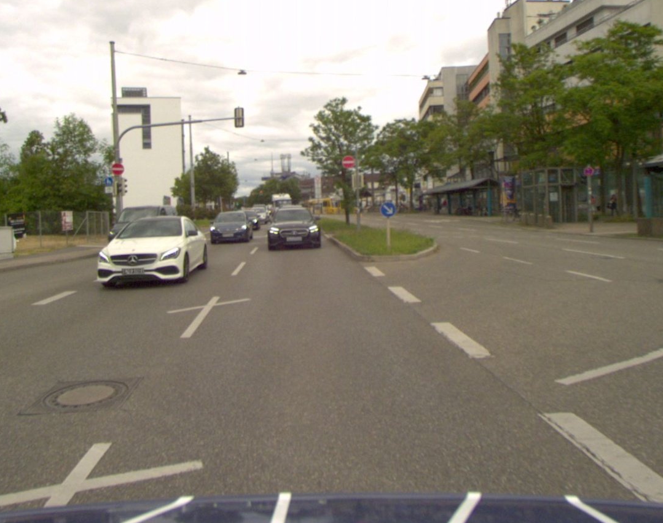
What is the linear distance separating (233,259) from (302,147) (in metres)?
15.4

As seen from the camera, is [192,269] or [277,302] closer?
[277,302]

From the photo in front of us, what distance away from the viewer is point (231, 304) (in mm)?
9521

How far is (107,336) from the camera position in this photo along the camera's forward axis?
726 centimetres

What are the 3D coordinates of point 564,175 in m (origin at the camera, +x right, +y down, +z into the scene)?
(14.07, -5.38, 35.33)

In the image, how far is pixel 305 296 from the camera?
29.5 feet

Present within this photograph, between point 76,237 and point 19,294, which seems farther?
point 76,237

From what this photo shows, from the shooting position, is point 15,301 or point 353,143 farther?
point 353,143

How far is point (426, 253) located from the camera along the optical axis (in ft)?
48.4

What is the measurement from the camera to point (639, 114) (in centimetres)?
3409

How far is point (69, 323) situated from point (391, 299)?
4931 mm

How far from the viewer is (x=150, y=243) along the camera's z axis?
1155 centimetres

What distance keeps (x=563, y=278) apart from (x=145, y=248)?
7941 mm

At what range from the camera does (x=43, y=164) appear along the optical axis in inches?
1246

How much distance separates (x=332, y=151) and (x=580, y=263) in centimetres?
2052

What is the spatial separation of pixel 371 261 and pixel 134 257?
5452 mm

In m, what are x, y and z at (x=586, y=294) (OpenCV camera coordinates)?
(3.80, 0.46, 8.90)

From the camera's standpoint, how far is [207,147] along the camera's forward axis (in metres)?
63.6

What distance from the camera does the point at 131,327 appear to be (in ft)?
25.9

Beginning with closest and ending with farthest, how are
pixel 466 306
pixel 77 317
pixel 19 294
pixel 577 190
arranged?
1. pixel 466 306
2. pixel 77 317
3. pixel 19 294
4. pixel 577 190

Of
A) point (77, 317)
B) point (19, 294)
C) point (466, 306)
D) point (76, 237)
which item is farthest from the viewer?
point (76, 237)

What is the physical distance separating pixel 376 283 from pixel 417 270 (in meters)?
1.69

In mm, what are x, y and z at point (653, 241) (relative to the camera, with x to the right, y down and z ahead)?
(10742, -777, 19901)
